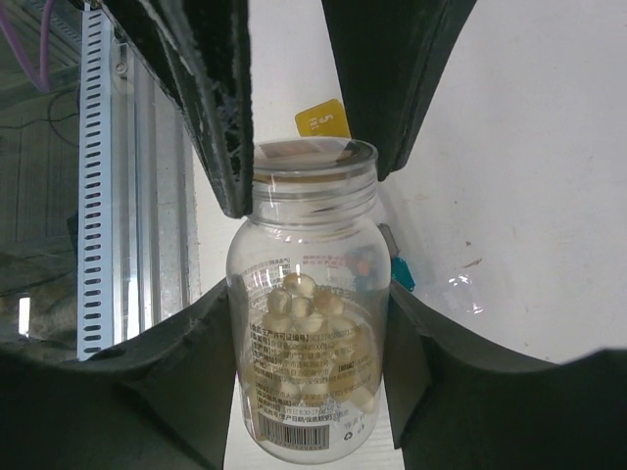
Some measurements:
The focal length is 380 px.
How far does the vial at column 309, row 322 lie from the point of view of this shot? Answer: 4.0 inches
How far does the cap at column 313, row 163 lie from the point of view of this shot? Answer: 3.7 inches
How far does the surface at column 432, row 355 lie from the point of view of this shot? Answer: 3.2 inches
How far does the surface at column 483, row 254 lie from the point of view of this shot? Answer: 11.8 inches
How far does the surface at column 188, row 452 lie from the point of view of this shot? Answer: 3.2 inches
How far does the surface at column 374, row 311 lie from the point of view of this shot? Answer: 4.4 inches
